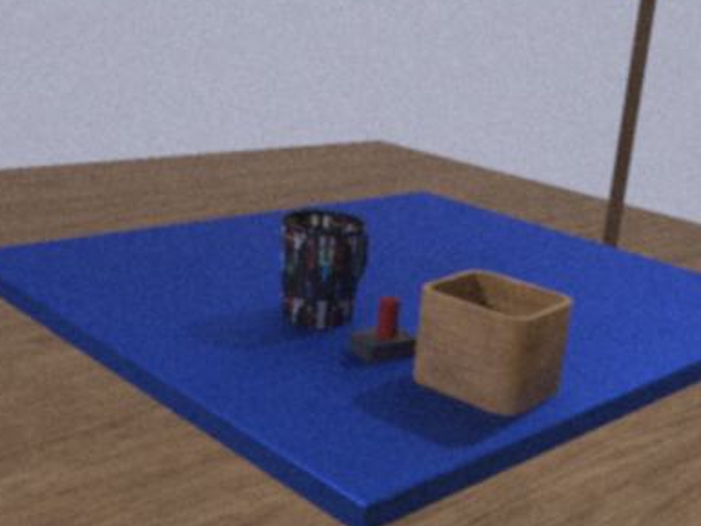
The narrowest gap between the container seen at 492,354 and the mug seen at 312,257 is 13.2 cm.
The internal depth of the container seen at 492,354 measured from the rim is 9.0 cm.
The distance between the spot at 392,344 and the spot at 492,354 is 14.6 cm.
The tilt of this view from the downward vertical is 73 degrees.
